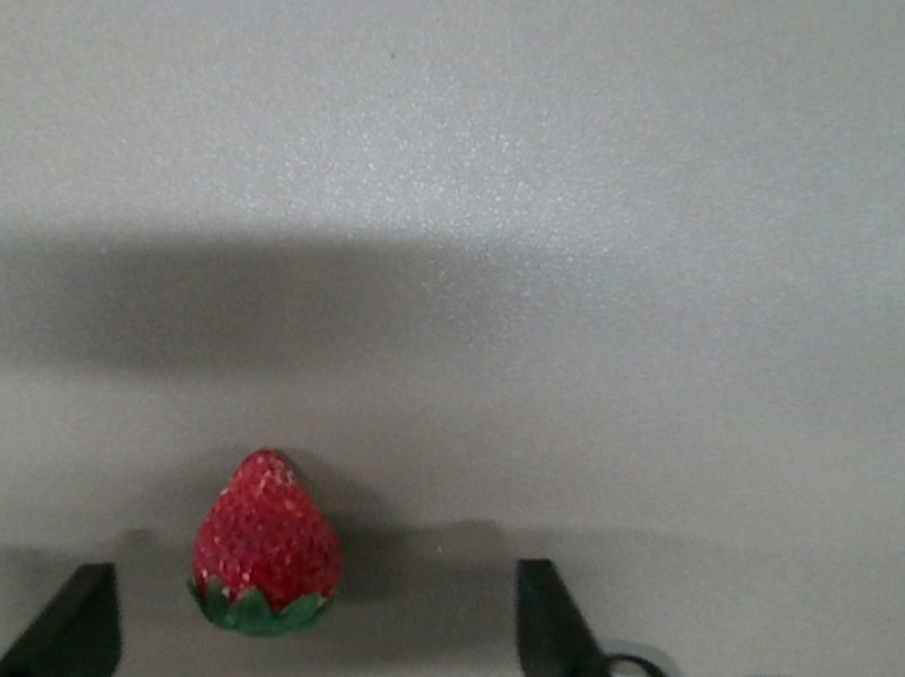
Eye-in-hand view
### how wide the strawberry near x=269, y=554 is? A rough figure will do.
The strawberry near x=269, y=554: about 3 cm.

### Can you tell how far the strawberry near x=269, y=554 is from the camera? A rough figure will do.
I'd estimate 15 cm.

